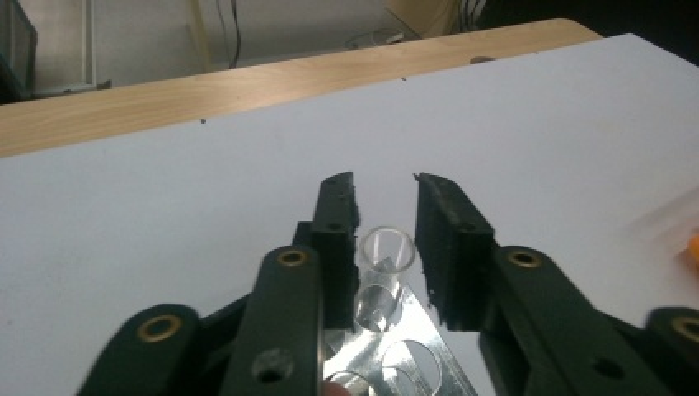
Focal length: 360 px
1. How far into the scene is the spot at pixel (595, 15), counting from the camera?
112.9 cm
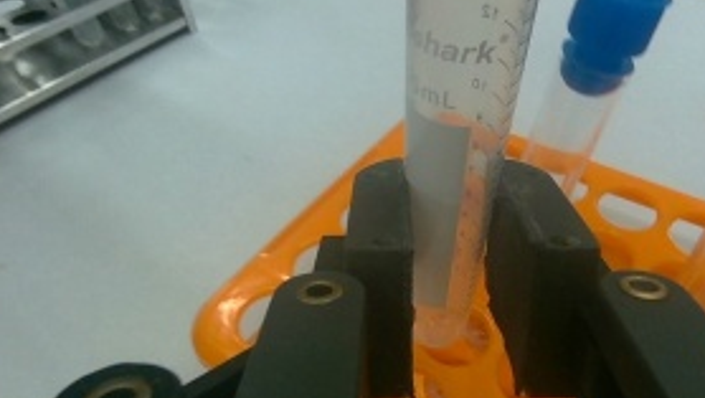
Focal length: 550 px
2. How far into the scene is the spot at pixel (34, 290), counting from the camera?
23.5 cm
